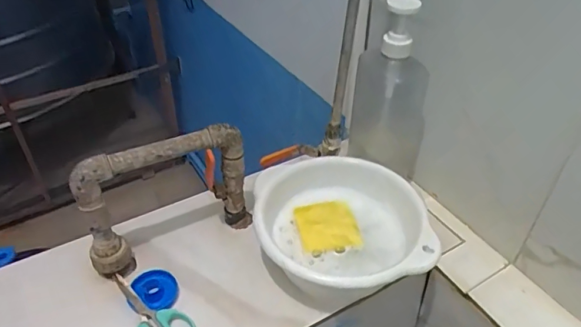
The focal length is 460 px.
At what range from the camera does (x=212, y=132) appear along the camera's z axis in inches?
20.81

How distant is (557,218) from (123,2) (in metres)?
1.837

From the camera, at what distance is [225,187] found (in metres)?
0.578

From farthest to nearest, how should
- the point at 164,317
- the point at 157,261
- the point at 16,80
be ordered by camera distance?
the point at 16,80 → the point at 157,261 → the point at 164,317

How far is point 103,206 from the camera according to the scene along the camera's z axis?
499 millimetres

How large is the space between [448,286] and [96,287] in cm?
43.5

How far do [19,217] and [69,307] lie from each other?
1281mm

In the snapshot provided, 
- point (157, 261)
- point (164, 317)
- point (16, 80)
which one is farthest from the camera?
point (16, 80)

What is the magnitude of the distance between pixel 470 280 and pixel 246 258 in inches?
11.06

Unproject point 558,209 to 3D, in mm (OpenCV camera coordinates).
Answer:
(298, 51, 508)

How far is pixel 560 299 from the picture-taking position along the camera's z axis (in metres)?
0.533

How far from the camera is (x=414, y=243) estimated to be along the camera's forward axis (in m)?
0.526

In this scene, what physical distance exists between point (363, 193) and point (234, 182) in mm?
169

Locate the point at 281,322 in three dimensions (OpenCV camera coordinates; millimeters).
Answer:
(-10, 180, 519)

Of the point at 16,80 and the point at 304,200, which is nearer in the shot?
the point at 304,200

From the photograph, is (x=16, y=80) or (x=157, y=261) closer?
(x=157, y=261)

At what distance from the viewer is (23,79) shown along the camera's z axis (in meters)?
1.542

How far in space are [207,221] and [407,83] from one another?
1.067 feet

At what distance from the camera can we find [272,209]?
0.576 m

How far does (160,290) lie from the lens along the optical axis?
1.770ft

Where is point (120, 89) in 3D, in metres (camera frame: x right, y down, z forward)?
(-0.599, -0.263, 1.617)

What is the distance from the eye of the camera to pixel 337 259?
0.560 metres
